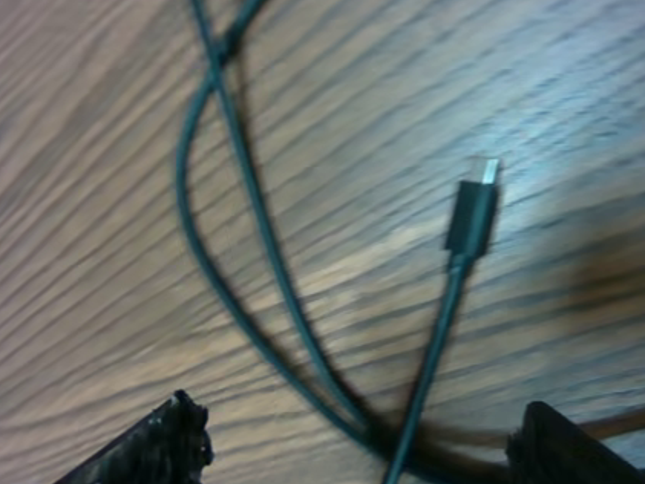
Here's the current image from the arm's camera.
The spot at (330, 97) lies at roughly 6.2 inches from the camera.
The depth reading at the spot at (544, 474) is 3.1 inches.
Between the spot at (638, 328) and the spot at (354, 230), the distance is 3.3 inches.
